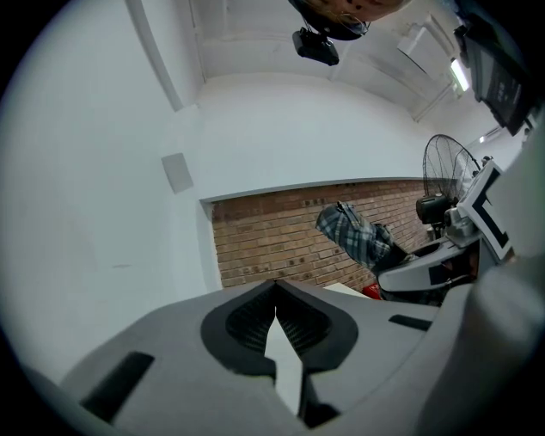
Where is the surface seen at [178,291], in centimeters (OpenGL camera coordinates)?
(-52.3, -40.8, -57.4)

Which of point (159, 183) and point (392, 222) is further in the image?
point (392, 222)

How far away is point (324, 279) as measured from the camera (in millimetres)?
898

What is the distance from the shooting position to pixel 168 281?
0.528 meters

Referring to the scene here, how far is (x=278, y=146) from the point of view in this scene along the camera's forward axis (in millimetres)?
899

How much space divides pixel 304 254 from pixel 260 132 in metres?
1.007

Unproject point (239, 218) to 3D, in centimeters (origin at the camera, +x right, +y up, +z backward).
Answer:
(-24.4, -0.6, -93.9)

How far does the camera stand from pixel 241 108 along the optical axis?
3.143ft

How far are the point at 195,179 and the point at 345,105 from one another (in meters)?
1.817

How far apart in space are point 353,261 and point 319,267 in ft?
1.046

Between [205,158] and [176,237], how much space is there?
1.897 feet

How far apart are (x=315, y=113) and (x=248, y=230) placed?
1.257 metres

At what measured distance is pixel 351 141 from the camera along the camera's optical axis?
0.992m

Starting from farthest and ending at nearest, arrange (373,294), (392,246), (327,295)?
(373,294), (392,246), (327,295)

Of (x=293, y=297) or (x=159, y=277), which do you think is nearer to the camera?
(x=293, y=297)

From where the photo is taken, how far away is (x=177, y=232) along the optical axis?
0.675m

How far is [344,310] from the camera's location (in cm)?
5.5

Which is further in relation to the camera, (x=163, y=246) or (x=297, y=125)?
(x=297, y=125)

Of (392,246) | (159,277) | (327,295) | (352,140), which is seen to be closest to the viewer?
(327,295)

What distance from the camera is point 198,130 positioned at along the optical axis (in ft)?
2.740

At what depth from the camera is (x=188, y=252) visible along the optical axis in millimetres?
661

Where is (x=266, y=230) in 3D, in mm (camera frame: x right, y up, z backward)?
(-41, -94, -939)

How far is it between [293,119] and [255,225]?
3.234 feet
